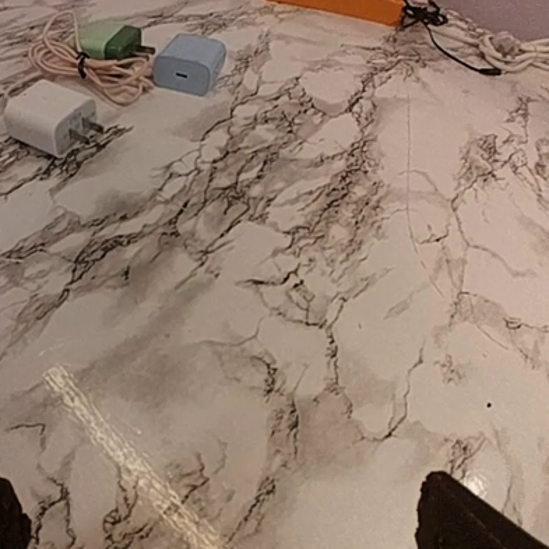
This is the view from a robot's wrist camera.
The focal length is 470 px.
the blue charger at (x=189, y=62) lateral offset: left by 2.0 centimetres
tool-frame move to the adapter at (x=49, y=118): left by 9.7 centimetres, up by 5.8 centimetres and forward by 20.2 centimetres
EE vertical move in image to aim at the blue charger at (x=189, y=62): up
